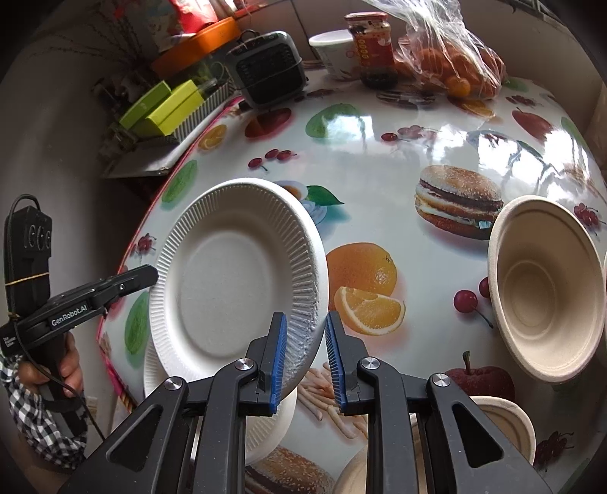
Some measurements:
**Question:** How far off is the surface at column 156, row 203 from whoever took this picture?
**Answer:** 35.0 cm

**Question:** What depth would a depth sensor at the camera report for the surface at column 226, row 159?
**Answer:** 32.1 cm

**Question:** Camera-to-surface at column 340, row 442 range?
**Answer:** 13.1 cm

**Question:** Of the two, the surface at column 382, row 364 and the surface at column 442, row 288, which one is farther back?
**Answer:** the surface at column 442, row 288

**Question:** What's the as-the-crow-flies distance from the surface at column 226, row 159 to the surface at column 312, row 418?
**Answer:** 34.5 cm

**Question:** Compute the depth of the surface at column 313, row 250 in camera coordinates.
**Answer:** 12.7 cm

